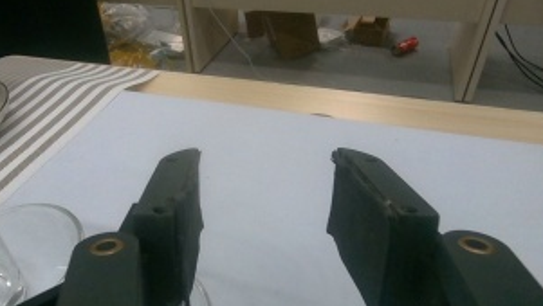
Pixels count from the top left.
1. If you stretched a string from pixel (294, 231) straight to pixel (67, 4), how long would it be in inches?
55.7
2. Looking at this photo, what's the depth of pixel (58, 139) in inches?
15.5
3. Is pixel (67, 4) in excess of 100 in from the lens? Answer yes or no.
no
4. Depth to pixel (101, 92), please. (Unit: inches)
18.4
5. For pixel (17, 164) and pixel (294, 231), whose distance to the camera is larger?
pixel (17, 164)
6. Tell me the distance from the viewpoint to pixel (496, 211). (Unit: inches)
12.3
